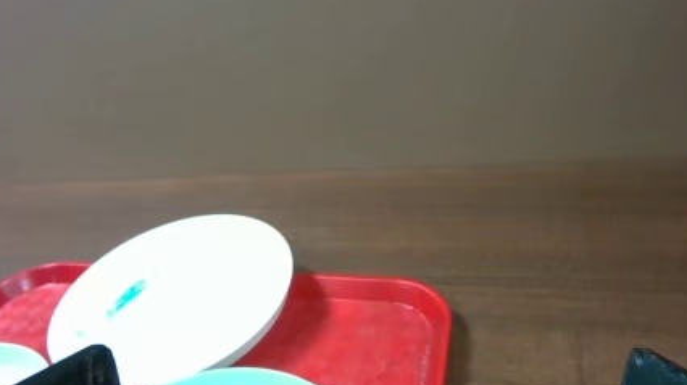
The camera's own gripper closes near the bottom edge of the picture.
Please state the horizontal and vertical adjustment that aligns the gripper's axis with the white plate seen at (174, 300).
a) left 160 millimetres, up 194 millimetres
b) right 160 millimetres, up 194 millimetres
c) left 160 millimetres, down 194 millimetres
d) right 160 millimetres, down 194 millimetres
c
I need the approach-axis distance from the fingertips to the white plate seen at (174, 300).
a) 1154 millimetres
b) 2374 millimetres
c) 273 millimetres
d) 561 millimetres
c
